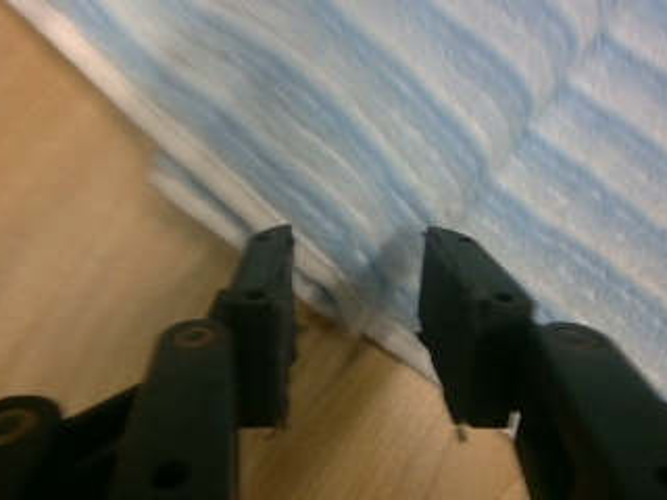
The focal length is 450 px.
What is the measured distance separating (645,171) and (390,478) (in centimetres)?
11.6

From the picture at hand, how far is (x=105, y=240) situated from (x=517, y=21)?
13.5 centimetres

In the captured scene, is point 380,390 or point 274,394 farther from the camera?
point 380,390

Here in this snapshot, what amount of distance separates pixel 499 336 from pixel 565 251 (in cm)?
7.2

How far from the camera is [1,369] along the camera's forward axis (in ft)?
0.405

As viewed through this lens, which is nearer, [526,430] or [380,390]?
[526,430]

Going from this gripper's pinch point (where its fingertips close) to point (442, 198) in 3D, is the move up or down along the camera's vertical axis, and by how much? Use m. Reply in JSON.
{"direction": "up", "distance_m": 0.022}

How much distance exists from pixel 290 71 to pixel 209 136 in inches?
1.17

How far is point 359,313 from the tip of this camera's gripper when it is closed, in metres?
0.019

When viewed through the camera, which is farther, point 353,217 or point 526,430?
point 353,217

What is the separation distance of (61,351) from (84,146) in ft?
0.193

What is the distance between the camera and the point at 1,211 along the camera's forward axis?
12.6 cm

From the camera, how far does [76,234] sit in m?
0.127

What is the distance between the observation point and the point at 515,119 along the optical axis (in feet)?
0.438

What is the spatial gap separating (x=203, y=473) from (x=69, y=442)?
0.98 inches

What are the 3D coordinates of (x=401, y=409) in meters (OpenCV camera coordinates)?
(0.019, 0.046, 0.130)

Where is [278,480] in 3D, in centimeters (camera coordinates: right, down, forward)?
(-1.6, 6.5, 12.6)

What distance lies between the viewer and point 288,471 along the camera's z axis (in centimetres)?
12.7

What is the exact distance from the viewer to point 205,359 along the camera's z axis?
0.215ft

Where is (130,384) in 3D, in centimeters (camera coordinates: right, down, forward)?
(-5.8, 3.8, 12.5)

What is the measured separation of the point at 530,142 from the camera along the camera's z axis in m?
0.135

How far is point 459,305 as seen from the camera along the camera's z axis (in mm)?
82

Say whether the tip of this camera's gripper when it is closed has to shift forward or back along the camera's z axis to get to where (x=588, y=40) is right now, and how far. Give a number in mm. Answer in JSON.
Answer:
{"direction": "forward", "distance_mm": 22}

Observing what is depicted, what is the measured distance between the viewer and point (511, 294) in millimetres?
77

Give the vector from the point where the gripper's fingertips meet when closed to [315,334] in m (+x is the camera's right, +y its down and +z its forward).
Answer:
(-0.011, 0.017, 0.016)
